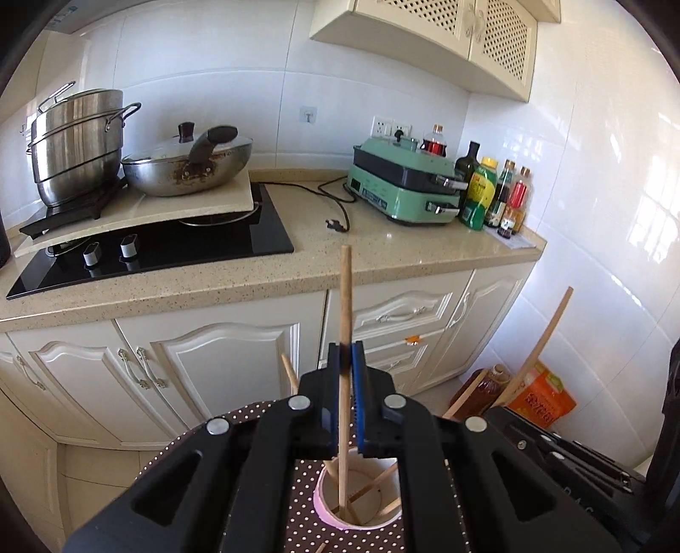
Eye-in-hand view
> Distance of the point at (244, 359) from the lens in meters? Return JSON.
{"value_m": 0.51}
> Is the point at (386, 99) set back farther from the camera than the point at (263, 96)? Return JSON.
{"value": true}
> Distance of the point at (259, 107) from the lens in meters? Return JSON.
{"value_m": 0.67}
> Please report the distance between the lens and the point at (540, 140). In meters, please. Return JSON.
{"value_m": 0.64}
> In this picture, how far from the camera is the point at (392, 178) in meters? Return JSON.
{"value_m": 0.61}
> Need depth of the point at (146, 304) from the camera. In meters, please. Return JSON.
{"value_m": 0.33}
